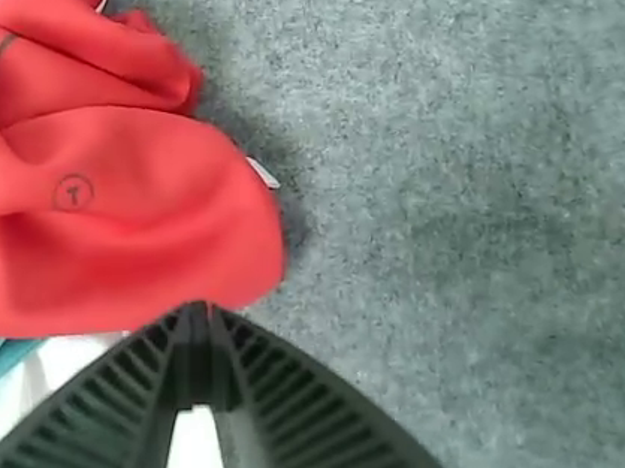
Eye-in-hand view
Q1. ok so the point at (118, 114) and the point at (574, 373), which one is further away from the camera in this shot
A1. the point at (574, 373)

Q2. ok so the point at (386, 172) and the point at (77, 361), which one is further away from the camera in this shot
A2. the point at (386, 172)

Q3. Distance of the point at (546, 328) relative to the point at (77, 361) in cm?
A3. ~15.7 cm

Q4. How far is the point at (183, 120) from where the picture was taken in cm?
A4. ~21.7 cm

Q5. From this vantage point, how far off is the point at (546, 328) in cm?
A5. ~23.9 cm

